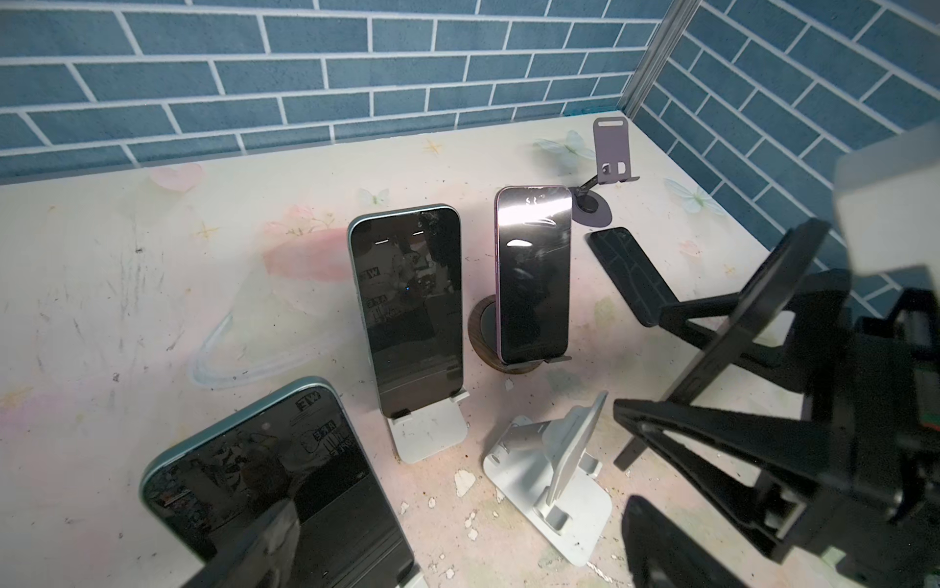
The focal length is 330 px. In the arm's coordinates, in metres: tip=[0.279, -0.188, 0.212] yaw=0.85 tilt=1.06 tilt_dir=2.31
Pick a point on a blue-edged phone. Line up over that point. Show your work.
Blue-edged phone: at (285, 450)
Going straight down, the gripper lands at: (408, 528)
Offset right in the picture ≈ -0.064 m
Offset up in the picture ≈ 0.021 m
Picture right, in the arm's axes = (cos(yaw), sin(yaw)) = (cos(0.85), sin(0.85)) = (0.660, 0.751)
Picture up, in the arm's axes = (-sin(yaw), cos(yaw)) = (-0.751, 0.660)
Move = offset right × picture right + offset up × picture up = -0.064 × (0.660, 0.751) + 0.021 × (-0.751, 0.660) = (-0.058, -0.034) m
New position = tip + move = (0.279, -0.188) + (-0.058, -0.034) = (0.221, -0.222) m
Distance to move = √((-0.058)² + (-0.034)²) = 0.067 m
Lined up before the move (within 0.02 m)? 0.067 ≥ 0.02, so no
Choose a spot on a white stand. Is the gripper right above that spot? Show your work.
White stand: at (429, 429)
Going straight down, the gripper lands at: (408, 528)
Offset right in the picture ≈ 0.012 m
Offset up in the picture ≈ 0.070 m
Picture right, in the arm's axes = (cos(yaw), sin(yaw)) = (cos(0.85), sin(0.85)) = (0.660, 0.751)
Picture up, in the arm's axes = (-sin(yaw), cos(yaw)) = (-0.751, 0.660)
Move = offset right × picture right + offset up × picture up = 0.012 × (0.660, 0.751) + 0.070 × (-0.751, 0.660) = (-0.045, 0.055) m
New position = tip + move = (0.279, -0.188) + (-0.045, 0.055) = (0.234, -0.133) m
Distance to move = √((-0.045)² + 0.055²) = 0.071 m
Lined up (within 0.02 m)? 0.071 ≥ 0.02, so no
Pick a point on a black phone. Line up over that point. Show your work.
Black phone: at (533, 209)
Going straight down, the gripper lands at: (408, 528)
Offset right in the picture ≈ 0.077 m
Offset up in the picture ≈ 0.212 m
Picture right, in the arm's axes = (cos(yaw), sin(yaw)) = (cos(0.85), sin(0.85)) = (0.660, 0.751)
Picture up, in the arm's axes = (-sin(yaw), cos(yaw)) = (-0.751, 0.660)
Move = offset right × picture right + offset up × picture up = 0.077 × (0.660, 0.751) + 0.212 × (-0.751, 0.660) = (-0.108, 0.198) m
New position = tip + move = (0.279, -0.188) + (-0.108, 0.198) = (0.171, 0.010) m
Distance to move = √((-0.108)² + 0.198²) = 0.226 m
Lined up before the move (within 0.02 m)? 0.226 ≥ 0.02, so no
